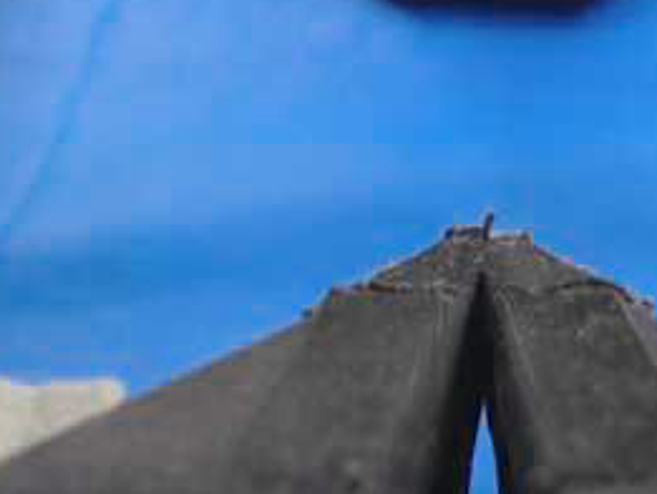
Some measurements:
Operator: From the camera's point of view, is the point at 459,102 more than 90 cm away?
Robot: No
